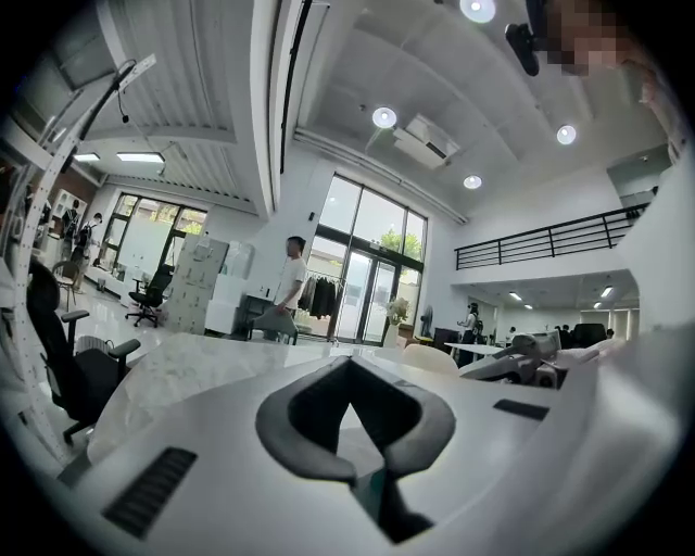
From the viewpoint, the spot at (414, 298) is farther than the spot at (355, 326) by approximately 0.8 m.
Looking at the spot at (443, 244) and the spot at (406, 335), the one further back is the spot at (443, 244).
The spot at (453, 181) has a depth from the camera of 4.5 m.
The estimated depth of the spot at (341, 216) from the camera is 4.1 m.
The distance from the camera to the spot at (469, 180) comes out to 3.7 m.
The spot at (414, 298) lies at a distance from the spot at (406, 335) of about 1.3 m.
